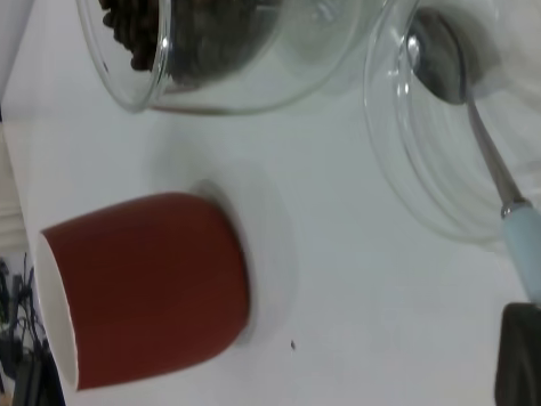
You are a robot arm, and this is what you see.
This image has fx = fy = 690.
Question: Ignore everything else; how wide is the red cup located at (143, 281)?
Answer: I'd put it at 11.3 cm.

